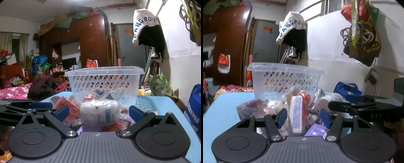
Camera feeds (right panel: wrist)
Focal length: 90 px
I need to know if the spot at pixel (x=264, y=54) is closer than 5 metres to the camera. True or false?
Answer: true
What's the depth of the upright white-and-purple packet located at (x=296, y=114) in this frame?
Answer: about 0.16 metres
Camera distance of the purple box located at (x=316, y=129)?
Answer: about 0.16 metres
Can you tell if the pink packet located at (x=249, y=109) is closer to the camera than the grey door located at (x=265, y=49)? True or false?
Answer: true
